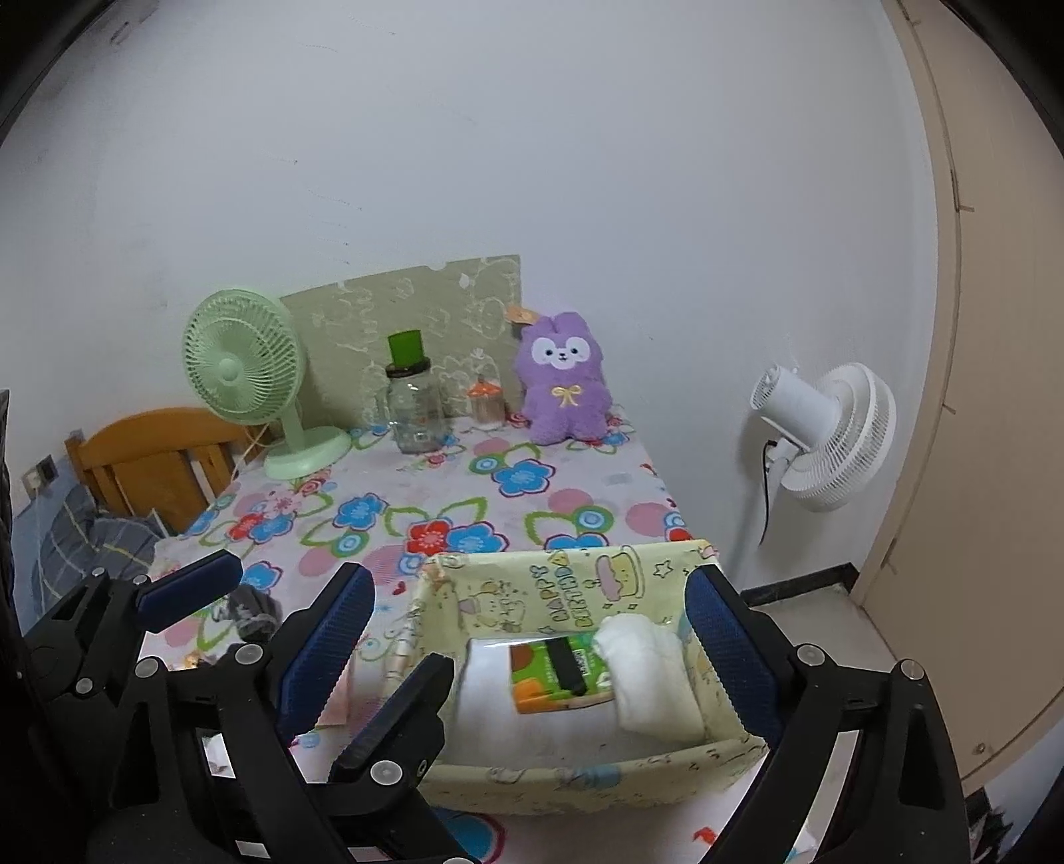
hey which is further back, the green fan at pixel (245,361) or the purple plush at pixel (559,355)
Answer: The purple plush is further away.
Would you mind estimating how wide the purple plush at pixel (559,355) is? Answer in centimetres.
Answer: About 12.2cm across.
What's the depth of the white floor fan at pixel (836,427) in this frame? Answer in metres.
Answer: It's about 0.553m away.
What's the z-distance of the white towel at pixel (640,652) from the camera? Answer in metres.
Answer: Close to 0.227m.
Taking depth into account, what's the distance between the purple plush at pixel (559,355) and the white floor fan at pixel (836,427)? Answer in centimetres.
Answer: About 49.3cm.
